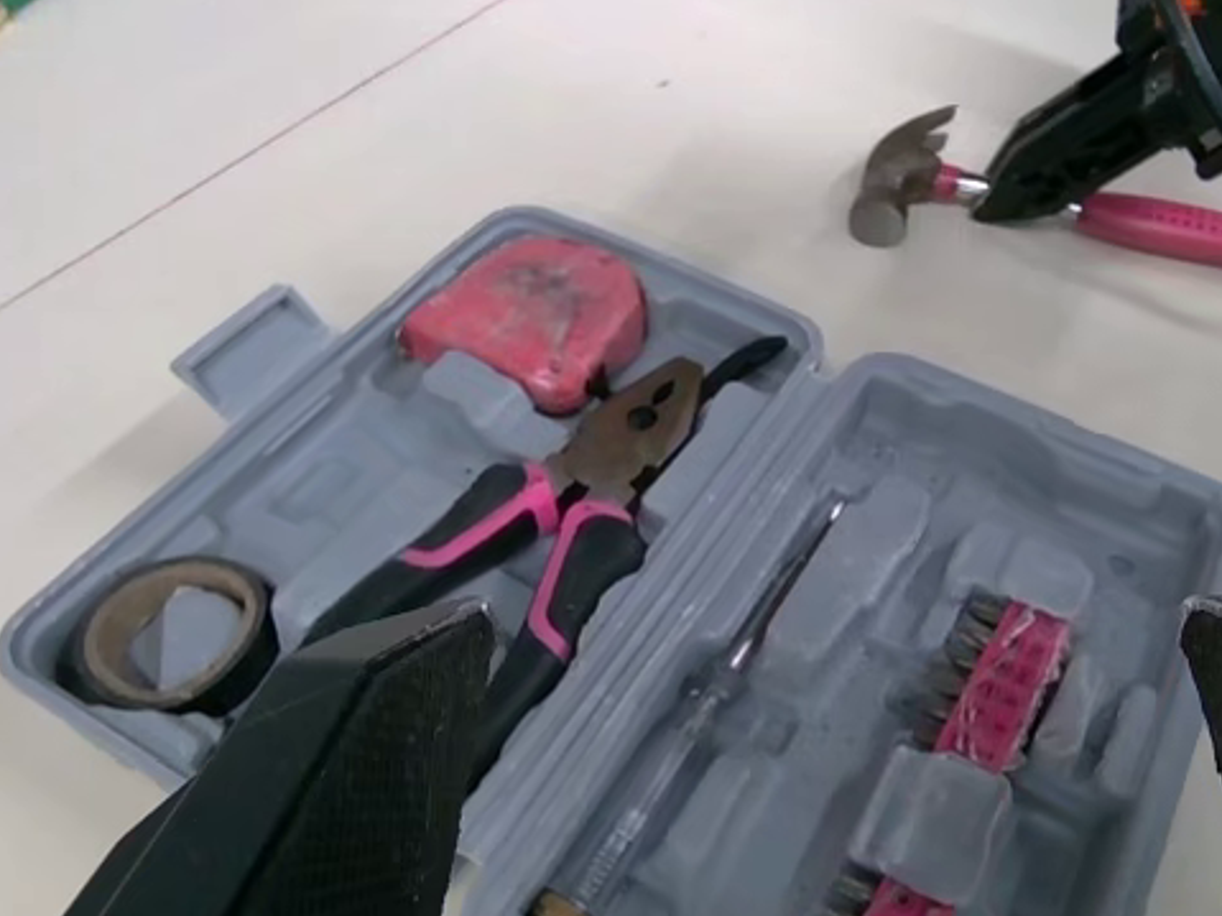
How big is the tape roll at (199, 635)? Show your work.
Actual span ≈ 4.6 cm
Endpoints: (75, 627), (276, 640)
Span in pixels = √((276 - 75)² + (640 - 627)²) = 201 px
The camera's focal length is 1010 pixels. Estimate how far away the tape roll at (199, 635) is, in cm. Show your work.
Depth = focal length · actual span / span in pixels = 1010 · 4.6 / 201 = 23.1 cm
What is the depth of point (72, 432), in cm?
28.4
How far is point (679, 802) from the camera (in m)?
0.220
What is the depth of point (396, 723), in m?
0.076
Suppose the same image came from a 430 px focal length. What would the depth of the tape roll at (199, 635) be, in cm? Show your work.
Depth = focal length · actual span / span in pixels = 430 · 4.6 / 201 = 9.8 cm
